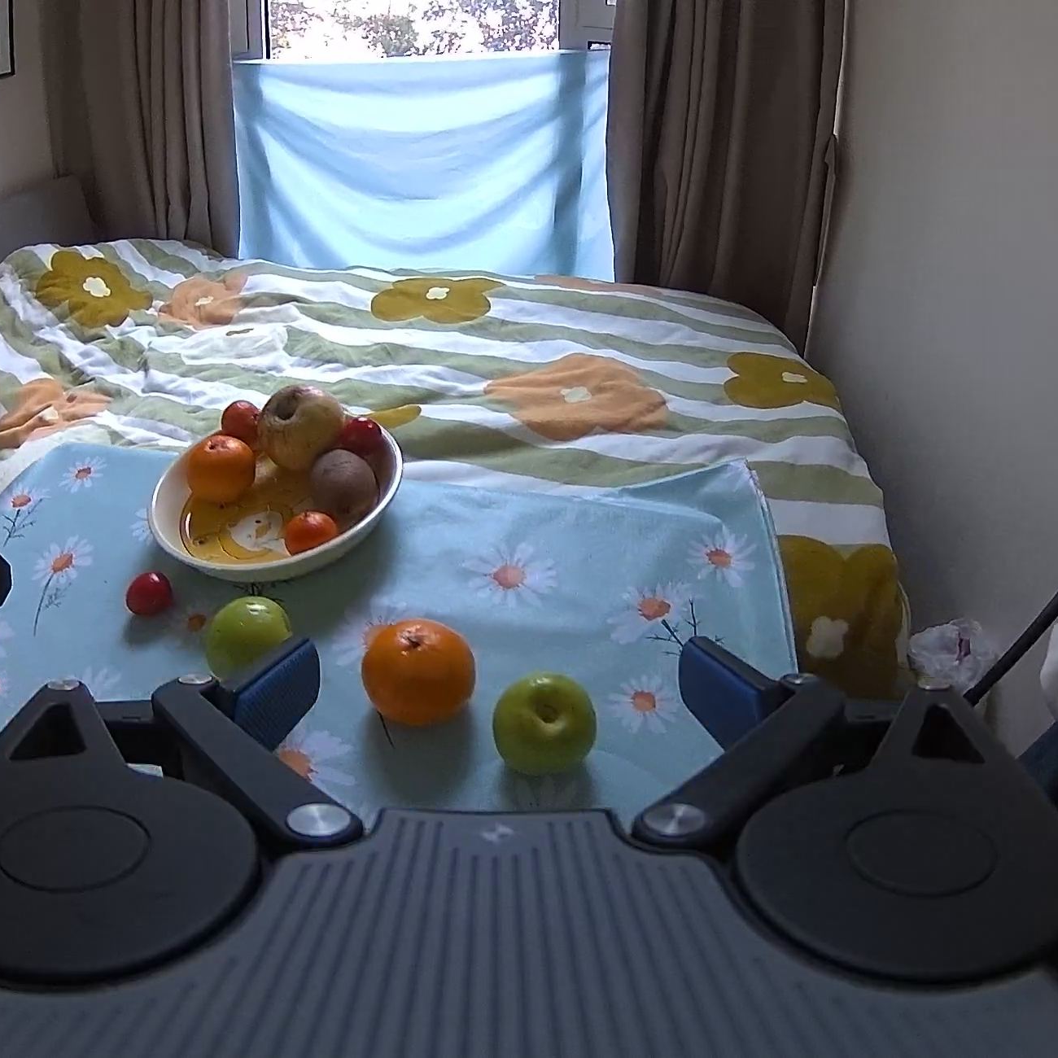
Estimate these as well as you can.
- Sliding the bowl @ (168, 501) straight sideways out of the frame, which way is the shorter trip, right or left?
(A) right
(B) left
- B
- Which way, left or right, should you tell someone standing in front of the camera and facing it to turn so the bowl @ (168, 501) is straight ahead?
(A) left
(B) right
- B
